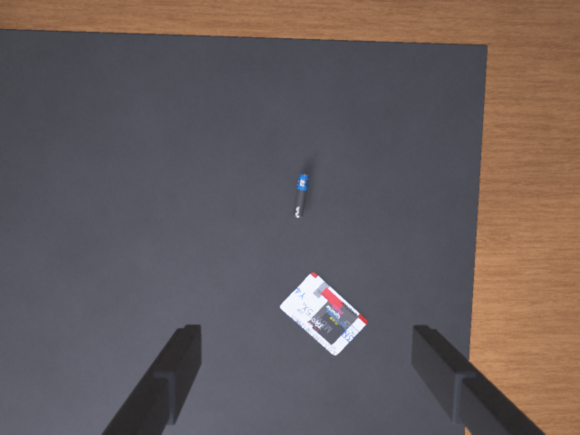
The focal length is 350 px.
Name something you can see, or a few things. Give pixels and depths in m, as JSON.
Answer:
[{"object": "battery", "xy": [301, 195], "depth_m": 0.366}, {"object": "card", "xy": [323, 314], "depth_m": 0.390}]

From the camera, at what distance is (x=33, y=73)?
0.350 m

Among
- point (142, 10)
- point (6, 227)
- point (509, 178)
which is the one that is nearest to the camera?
point (6, 227)

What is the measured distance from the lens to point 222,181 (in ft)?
1.216

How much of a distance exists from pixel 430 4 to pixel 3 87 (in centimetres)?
131.0

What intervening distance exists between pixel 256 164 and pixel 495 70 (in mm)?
1256

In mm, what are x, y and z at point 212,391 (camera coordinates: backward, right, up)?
(-392, -86, -194)

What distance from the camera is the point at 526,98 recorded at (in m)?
1.267

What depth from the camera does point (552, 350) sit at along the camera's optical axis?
136.8 cm

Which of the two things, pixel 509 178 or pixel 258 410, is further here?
pixel 509 178

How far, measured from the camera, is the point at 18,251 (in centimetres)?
36.5

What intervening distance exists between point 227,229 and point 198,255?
41 mm

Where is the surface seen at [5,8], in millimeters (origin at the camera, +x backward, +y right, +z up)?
(-1139, -919, 676)

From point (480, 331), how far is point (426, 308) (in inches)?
45.44

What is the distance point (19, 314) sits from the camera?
0.371 meters

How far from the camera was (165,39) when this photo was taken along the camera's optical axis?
0.354 m

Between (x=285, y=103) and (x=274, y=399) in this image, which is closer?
(x=285, y=103)

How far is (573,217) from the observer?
132.0 centimetres
